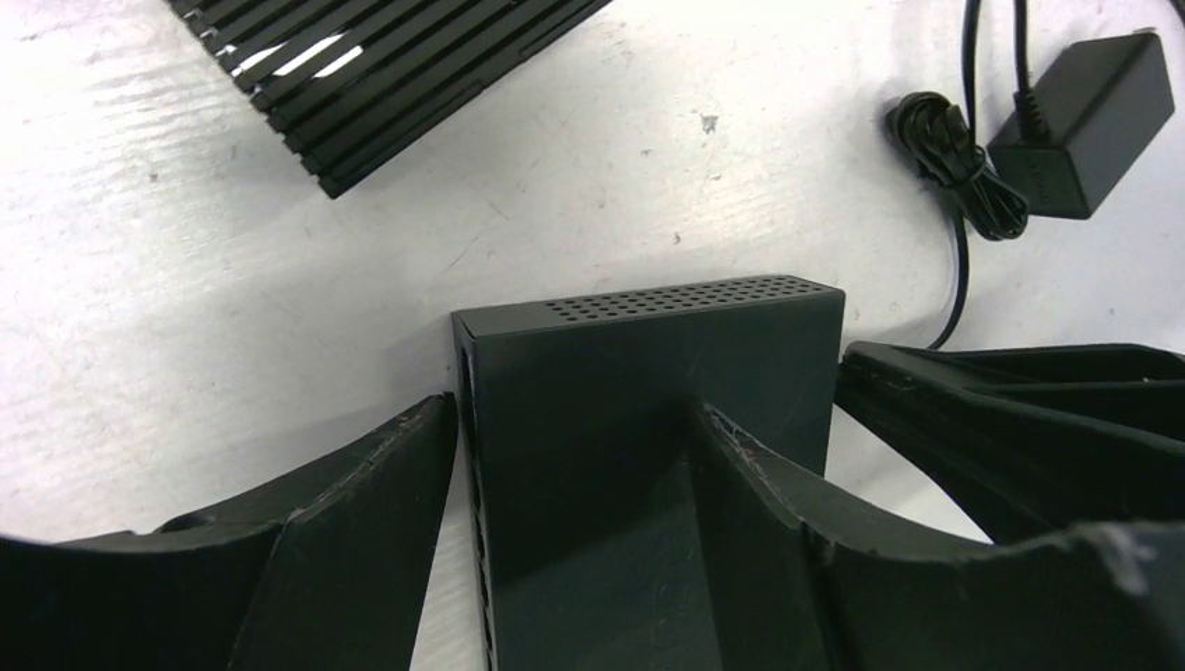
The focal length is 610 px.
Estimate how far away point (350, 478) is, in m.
0.092
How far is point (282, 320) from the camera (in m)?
0.131
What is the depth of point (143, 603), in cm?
5.0
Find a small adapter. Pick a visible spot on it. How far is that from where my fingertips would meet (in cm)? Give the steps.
Where the fingertips would meet: pixel (568, 412), depth: about 14.9 cm
Small adapter: pixel (1096, 108), depth: about 18.2 cm
Ahead = object depth - fingertip depth = 18.2 - 14.9 = 3.3 cm
Right of the fingertips: about 15.9 cm
Down from the fingertips: about -8.8 cm
Distance = sqrt(ahead^2 + right^2 + down^2) = sqrt(3.3^2 + 15.9^2 + (-8.8)^2) = 18.5 cm
